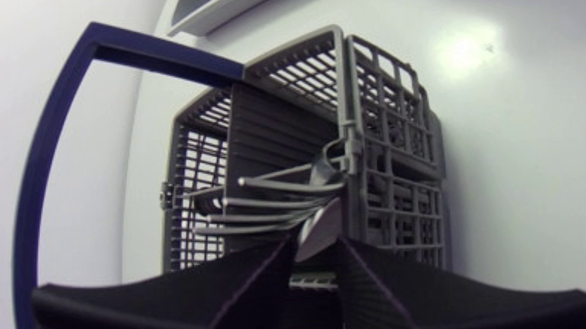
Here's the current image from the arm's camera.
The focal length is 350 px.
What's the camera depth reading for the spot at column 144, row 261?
516 mm
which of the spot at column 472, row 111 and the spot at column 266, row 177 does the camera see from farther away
the spot at column 472, row 111
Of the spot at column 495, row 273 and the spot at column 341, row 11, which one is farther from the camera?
the spot at column 341, row 11
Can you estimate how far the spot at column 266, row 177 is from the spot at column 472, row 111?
140 mm
